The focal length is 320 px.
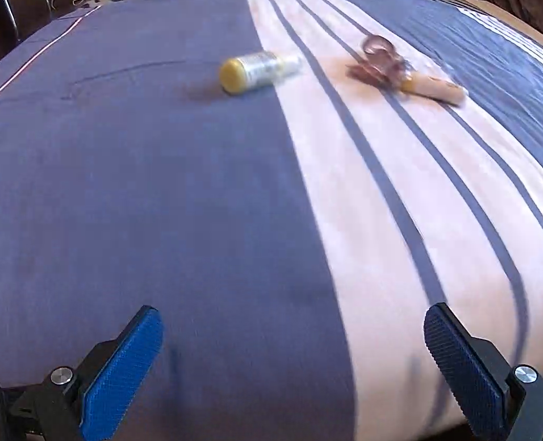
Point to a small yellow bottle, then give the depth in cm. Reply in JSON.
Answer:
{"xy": [257, 70], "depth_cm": 24.9}

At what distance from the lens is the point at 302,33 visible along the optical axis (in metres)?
0.377

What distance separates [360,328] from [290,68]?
0.238 meters

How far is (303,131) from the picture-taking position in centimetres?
22.1

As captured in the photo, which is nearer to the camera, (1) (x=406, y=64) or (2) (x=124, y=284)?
(2) (x=124, y=284)

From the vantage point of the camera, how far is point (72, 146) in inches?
8.57

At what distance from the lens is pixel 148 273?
150 mm

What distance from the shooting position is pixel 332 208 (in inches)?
6.84

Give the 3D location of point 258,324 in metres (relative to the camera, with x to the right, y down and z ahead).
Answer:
(-0.006, 0.045, 0.136)

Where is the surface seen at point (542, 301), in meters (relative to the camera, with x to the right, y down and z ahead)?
(0.155, 0.048, 0.133)

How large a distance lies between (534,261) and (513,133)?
149 mm

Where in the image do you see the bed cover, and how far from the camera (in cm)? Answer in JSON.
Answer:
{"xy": [169, 215], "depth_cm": 17.3}

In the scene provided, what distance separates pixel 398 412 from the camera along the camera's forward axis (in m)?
0.130

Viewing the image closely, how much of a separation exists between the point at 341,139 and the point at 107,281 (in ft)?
0.568

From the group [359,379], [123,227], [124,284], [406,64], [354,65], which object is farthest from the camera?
[354,65]

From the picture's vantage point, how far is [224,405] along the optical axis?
0.123 m

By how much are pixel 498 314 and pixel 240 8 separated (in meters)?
0.571

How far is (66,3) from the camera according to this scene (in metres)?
1.071

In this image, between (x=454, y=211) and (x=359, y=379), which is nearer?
(x=359, y=379)
